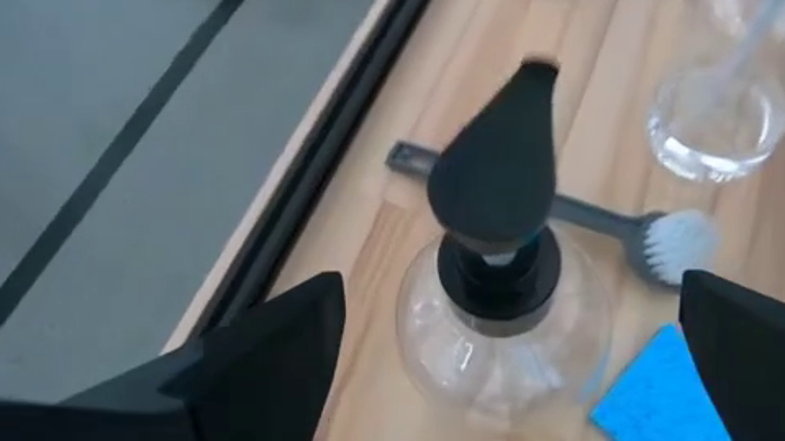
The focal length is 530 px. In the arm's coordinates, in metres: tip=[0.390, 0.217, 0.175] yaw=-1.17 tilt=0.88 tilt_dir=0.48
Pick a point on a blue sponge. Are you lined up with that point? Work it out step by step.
Blue sponge: at (656, 415)
Going straight down, the gripper lands at: (518, 298)
Gap right in the image: about 0.060 m
Gap up in the image: about 0.001 m
Image right, in the arm's axes = (cos(yaw), sin(yaw)) = (cos(-1.17), sin(-1.17)) = (0.390, -0.921)
Image up, in the arm's axes = (-sin(yaw), cos(yaw)) = (0.921, 0.390)
Move = gap right * image right + gap up * image up = 0.060 * (0.390, -0.921) + 0.001 * (0.921, 0.390) = (0.024, -0.055) m
New position = tip + move = (0.390, 0.217) + (0.024, -0.055) = (0.414, 0.162) m
Distance to move = sqrt(0.024^2 + (-0.055)^2) = 0.060 m
Lined up (within 0.02 m)? 0.060 >= 0.02, so no
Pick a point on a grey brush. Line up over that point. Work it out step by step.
Grey brush: at (667, 241)
Going straight down, the gripper lands at: (518, 298)
Gap right in the image: about 0.075 m
Gap up in the image: about 0.079 m
Image right, in the arm's axes = (cos(yaw), sin(yaw)) = (cos(-1.17), sin(-1.17)) = (0.390, -0.921)
Image up, in the arm's axes = (-sin(yaw), cos(yaw)) = (0.921, 0.390)
Move = gap right * image right + gap up * image up = 0.075 * (0.390, -0.921) + 0.079 * (0.921, 0.390) = (0.102, -0.038) m
New position = tip + move = (0.390, 0.217) + (0.102, -0.038) = (0.492, 0.179) m
Distance to move = sqrt(0.102^2 + (-0.038)^2) = 0.109 m
Lined up before moving (within 0.02 m)? 0.109 >= 0.02, so no
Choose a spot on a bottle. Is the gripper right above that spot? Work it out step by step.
Bottle: at (780, 4)
Going straight down, the gripper lands at: (518, 298)
Gap right in the image: about 0.111 m
Gap up in the image: about 0.139 m
Image right, in the arm's axes = (cos(yaw), sin(yaw)) = (cos(-1.17), sin(-1.17)) = (0.390, -0.921)
Image up, in the arm's axes = (-sin(yaw), cos(yaw)) = (0.921, 0.390)
Move = gap right * image right + gap up * image up = 0.111 * (0.390, -0.921) + 0.139 * (0.921, 0.390) = (0.171, -0.048) m
New position = tip + move = (0.390, 0.217) + (0.171, -0.048) = (0.561, 0.169) m
Distance to move = sqrt(0.171^2 + (-0.048)^2) = 0.178 m
Lined up (within 0.02 m)? 0.178 >= 0.02, so no
